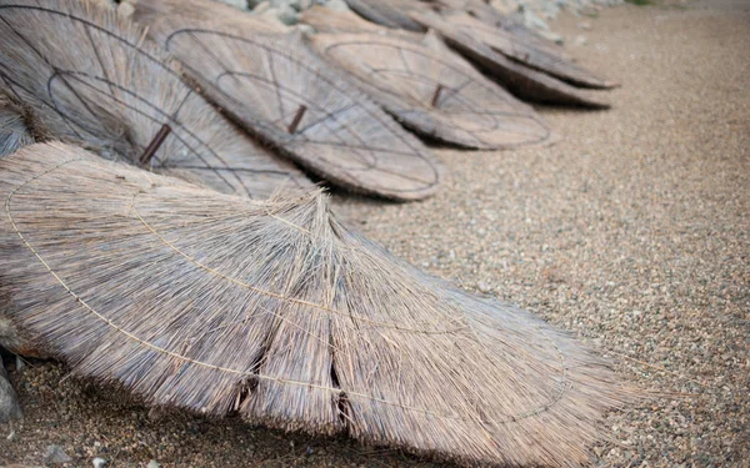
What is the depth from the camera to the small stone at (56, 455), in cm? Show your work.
Edge pixels: (44, 458), (71, 458)
True span across the view ≈ 8.2 cm
Span in the image = 71 − 44 = 27 px
Focal length ≈ 640 px
Distance = focal length × true span ÷ span in the image = 640 × 8.2 ÷ 27 = 194.4 cm
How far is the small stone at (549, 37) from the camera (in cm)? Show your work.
Edge pixels: (535, 30), (564, 42)
True span across the view ≈ 42.1 cm
Span in the image = √((564 − 535)² + (42 − 30)²) = 31 px
Distance = focal length × true span ÷ span in the image = 640 × 42.1 ÷ 31 = 869.2 cm
